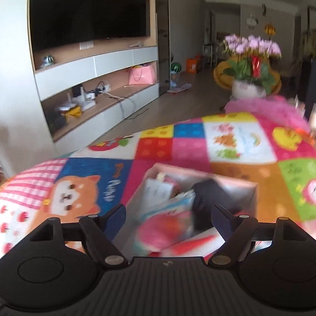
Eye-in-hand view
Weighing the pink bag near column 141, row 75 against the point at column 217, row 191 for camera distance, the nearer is the point at column 217, row 191.
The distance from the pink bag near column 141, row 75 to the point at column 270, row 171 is two hundred four centimetres.
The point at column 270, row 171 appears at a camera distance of forty centimetres.
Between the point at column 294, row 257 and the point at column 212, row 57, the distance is five hundred seventy centimetres.
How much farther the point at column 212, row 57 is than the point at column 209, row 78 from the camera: one hundred twenty-nine centimetres.
